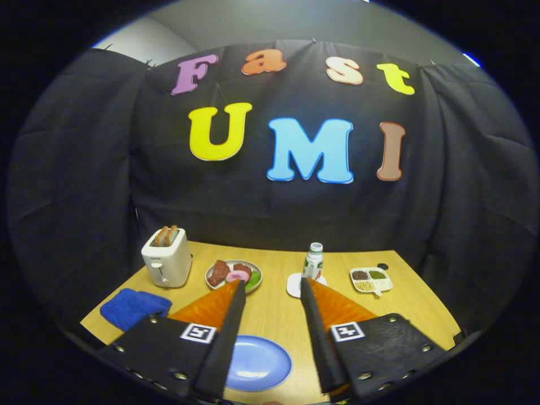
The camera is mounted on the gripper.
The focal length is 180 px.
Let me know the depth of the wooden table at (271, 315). 17.1 inches
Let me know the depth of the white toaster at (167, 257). 18.7 inches
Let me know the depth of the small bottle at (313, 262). 19.5 inches
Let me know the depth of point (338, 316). 3.1 inches
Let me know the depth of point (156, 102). 28.9 inches
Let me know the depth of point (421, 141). 24.1 inches
